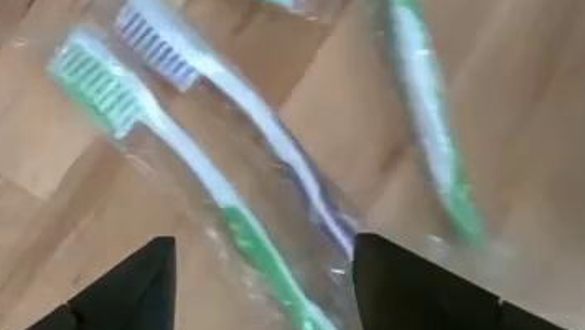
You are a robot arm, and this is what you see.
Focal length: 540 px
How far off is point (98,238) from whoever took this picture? The camera sees point (98,238) at a depth of 14.8 centimetres.
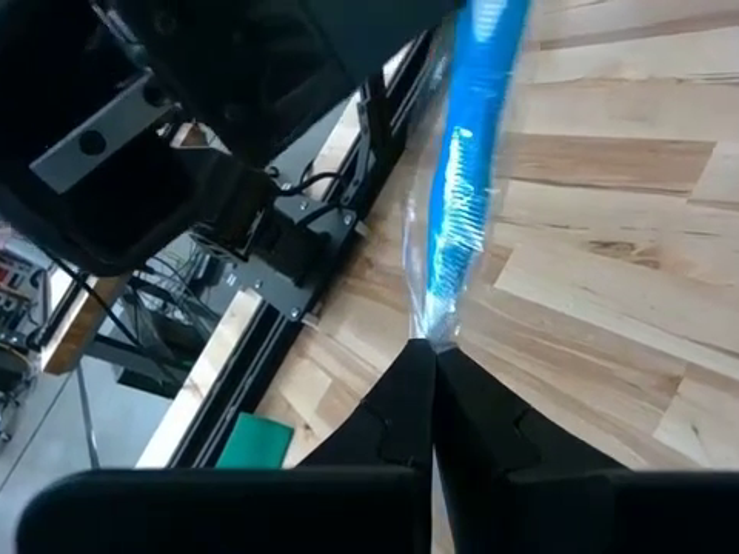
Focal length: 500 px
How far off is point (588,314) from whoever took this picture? The camera sees point (588,314) at a depth of 30.4 centimetres.
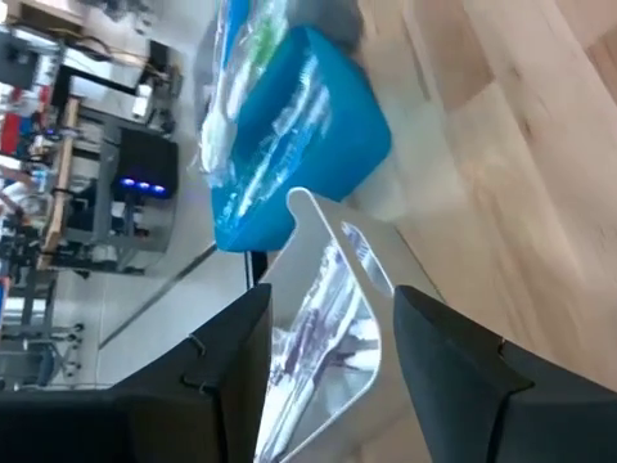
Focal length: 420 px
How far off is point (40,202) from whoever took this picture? The camera sees point (40,202) at a depth of 321.7 centimetres.
